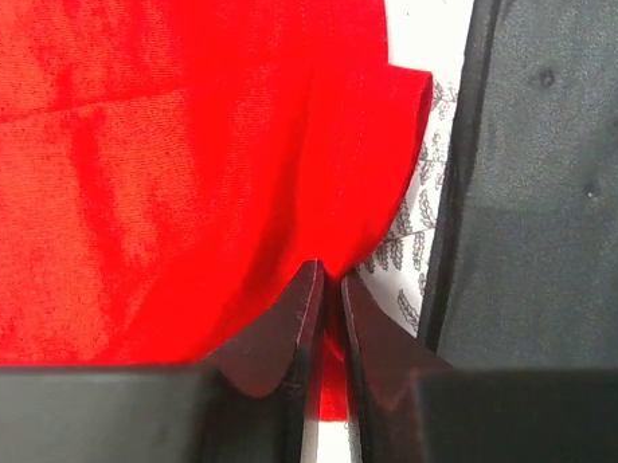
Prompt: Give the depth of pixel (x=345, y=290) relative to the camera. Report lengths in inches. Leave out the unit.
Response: 4.7

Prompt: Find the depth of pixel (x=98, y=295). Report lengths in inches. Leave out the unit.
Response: 6.9

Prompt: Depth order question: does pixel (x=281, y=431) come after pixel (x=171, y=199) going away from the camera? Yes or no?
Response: no

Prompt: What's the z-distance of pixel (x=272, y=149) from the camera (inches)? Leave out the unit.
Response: 5.9

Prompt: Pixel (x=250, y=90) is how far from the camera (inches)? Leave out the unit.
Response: 5.9

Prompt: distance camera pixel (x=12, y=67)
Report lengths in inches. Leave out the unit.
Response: 6.4

